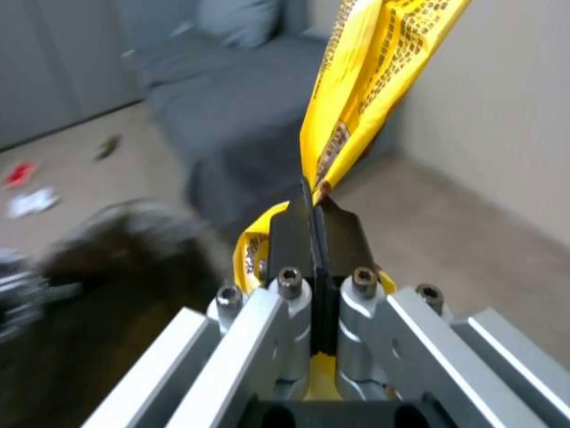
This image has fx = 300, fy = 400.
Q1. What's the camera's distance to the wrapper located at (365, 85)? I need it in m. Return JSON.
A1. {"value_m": 0.124}

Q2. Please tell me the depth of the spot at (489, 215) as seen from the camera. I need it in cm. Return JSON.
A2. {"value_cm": 77.1}

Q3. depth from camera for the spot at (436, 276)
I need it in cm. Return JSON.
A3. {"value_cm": 69.0}

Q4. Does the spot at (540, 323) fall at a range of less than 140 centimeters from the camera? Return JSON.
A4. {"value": true}

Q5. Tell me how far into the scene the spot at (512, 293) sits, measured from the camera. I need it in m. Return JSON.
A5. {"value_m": 0.620}

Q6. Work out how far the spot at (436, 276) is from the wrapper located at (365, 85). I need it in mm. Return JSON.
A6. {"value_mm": 668}

